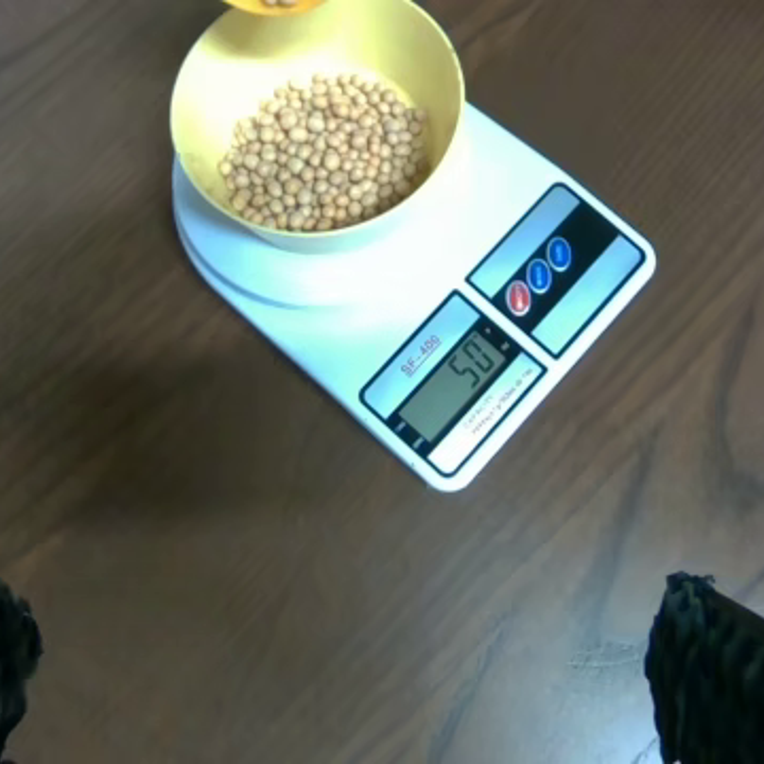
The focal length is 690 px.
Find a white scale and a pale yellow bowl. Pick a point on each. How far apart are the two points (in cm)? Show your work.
White scale: at (438, 321), depth ≈ 31.3 cm
Pale yellow bowl: at (376, 39), depth ≈ 30.6 cm
Difference in the image plane ≈ 12.8 cm
Depth difference = 31.3 - 30.6 = 0.7 cm
Distance = √(difference in the image plane² + depth difference²) = √(12.8² + 0.7²) = 12.8 cm
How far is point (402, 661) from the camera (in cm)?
29.7
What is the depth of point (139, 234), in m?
0.364
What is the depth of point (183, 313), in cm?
34.9
